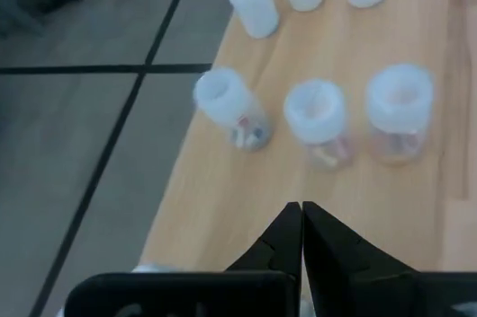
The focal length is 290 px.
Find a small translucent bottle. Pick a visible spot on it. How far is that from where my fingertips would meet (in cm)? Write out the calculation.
Where the fingertips would meet: at (299, 215), depth ≈ 11.0 cm
Small translucent bottle: at (315, 104), depth ≈ 15.2 cm
Ahead = object depth - fingertip depth = 15.2 - 11.0 = 4.2 cm
Right of the fingertips ≈ 1.2 cm
Down from the fingertips ≈ -5.1 cm
Straight-line distance = √(ahead² + right² + down²) = √(4.2² + 1.2² + (-5.1)²) = 6.7 cm
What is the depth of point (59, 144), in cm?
179.9
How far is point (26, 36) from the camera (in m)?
2.453
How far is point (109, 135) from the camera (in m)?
1.686
